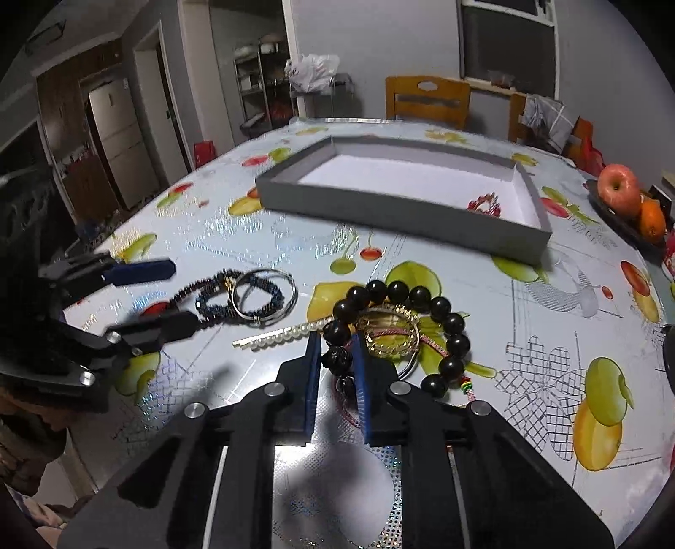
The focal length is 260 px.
What's the depth to point x=430, y=311, in cm?
roughly 15.5 cm
Point x=167, y=82 to point x=265, y=332, how far, in cm?
roughly 364.9 cm
How far does point x=490, y=146 lie from the point of view of this shot, in cm?
roughly 43.1 cm
which is nearer, point x=241, y=197 or point x=265, y=332
point x=265, y=332
Checking: how far is point x=167, y=82 from my camera right now, in cm?
roughly 200.5 cm
Which is more close to camera, point x=456, y=197 or point x=453, y=425?
point x=453, y=425
how far apart point x=430, y=311 and point x=456, y=197
(in cm)
roughly 17.8 cm
